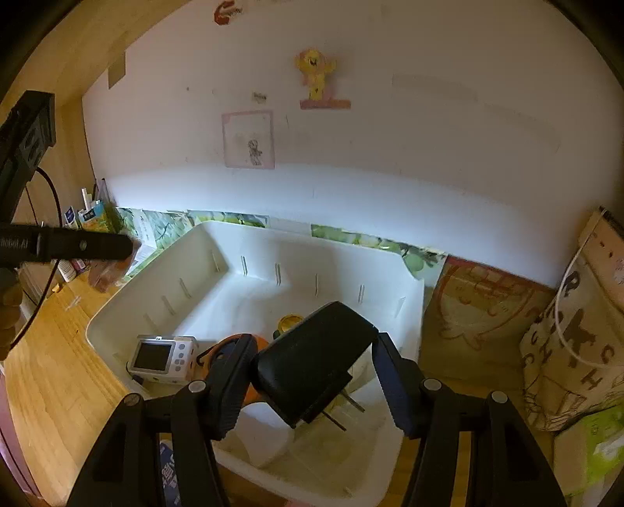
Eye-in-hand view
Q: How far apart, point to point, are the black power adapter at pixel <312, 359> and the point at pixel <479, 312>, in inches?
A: Around 10.4 inches
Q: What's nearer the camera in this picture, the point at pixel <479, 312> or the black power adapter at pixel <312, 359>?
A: The black power adapter
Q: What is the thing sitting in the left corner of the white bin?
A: It's a small white handheld device with a dark screen and some buttons.
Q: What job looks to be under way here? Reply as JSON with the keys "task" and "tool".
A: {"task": "picking up or putting down a black plug-in adapter over a white bin", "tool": "two-fingered black gripper"}
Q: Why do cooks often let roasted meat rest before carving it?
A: Resting helps the meat hold on to more of its juices when it's cut.
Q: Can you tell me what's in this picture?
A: A black gripper holds a plug-in adapter over a white plastic bin of assorted items on a wooden surface, with a white panel bearing stickers behind it and a patterned fabric bag to the right.
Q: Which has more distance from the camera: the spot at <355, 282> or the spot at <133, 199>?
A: The spot at <133, 199>
